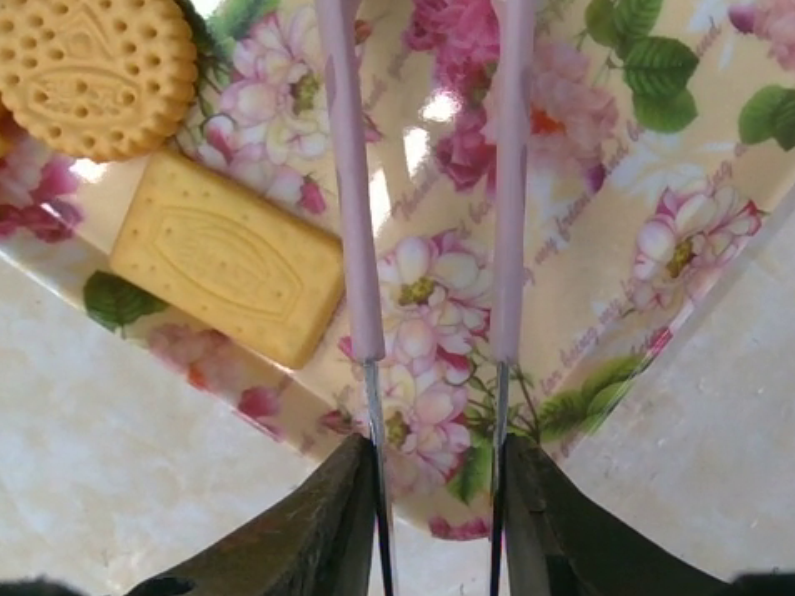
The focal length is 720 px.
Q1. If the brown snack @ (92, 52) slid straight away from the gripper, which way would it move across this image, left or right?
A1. Left

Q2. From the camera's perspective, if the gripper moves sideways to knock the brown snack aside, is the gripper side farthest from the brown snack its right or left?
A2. Right

